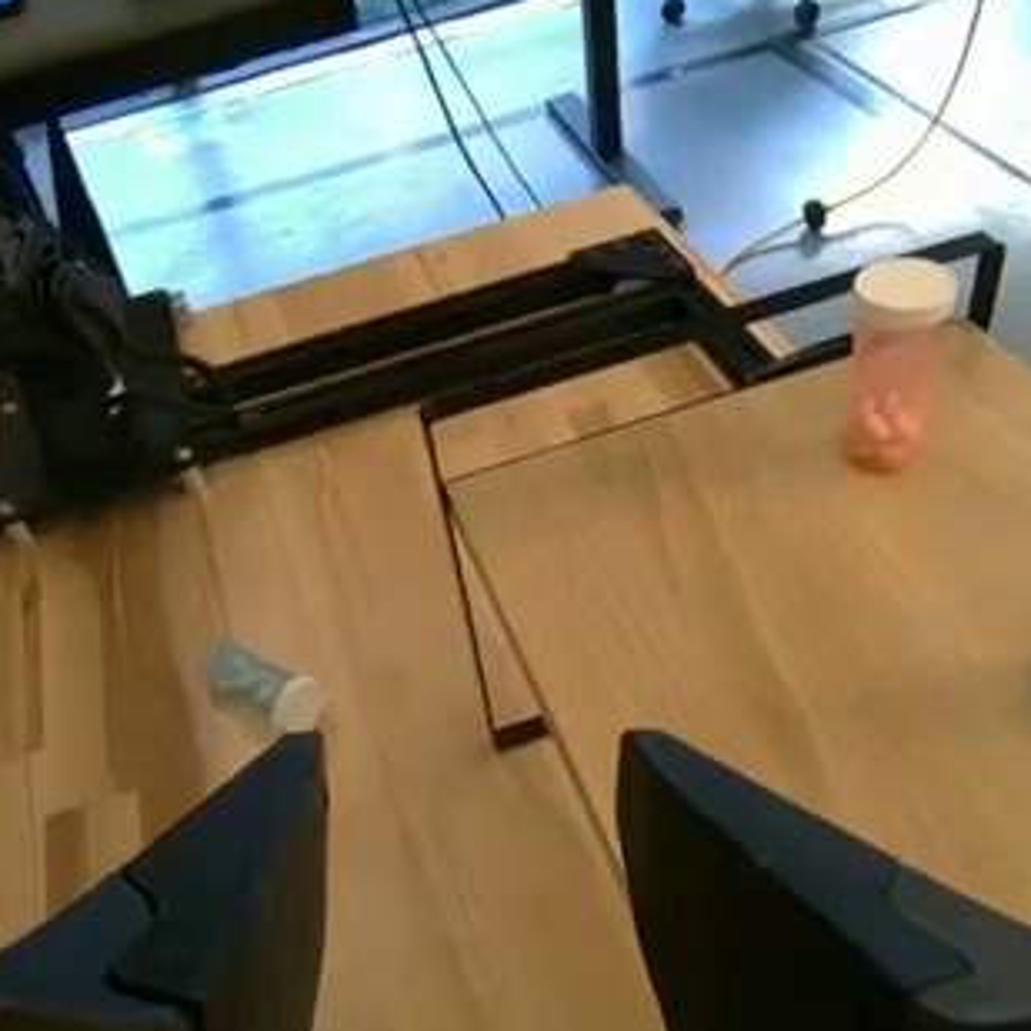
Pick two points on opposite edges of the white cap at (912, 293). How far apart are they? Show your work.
Physical size ~ 2.6 cm
Edge pixels: (855, 293), (955, 293)
Size in pixels = 955 - 855 = 100 px
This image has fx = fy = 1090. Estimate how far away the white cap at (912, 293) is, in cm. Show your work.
Distance = focal length * physical size / size in pixels = 1090 * 2.6 / 100 = 28.3 cm
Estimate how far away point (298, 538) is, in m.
0.587
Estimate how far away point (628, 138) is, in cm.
261.3
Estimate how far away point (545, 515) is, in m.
0.351
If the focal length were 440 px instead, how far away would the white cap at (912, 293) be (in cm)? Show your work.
Distance = focal length * physical size / size in pixels = 440 * 2.6 / 100 = 11.4 cm
